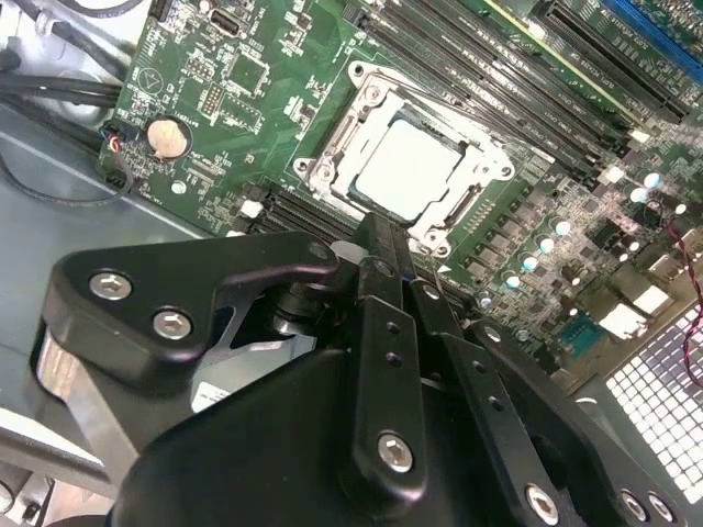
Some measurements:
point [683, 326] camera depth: 9.1 in.
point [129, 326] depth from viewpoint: 2.6 in.
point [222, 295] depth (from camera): 3.5 in.
